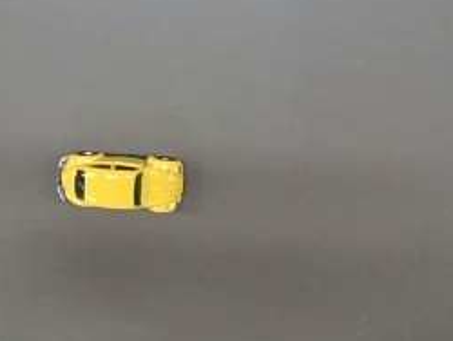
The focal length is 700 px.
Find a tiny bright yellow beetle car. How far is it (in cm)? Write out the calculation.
Position in the image: (120, 182)
Opposite edges: (58, 179), (186, 186)
Span in the image = √((186 − 58)² + (186 − 179)²) = 128 px
Physical span ≈ 11.1 cm
Depth = focal length × physical span ÷ span in the image = 700 × 11.1 ÷ 128 = 60.7 cm
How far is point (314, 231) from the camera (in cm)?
62.8
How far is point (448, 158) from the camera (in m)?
0.613
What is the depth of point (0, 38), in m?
0.607
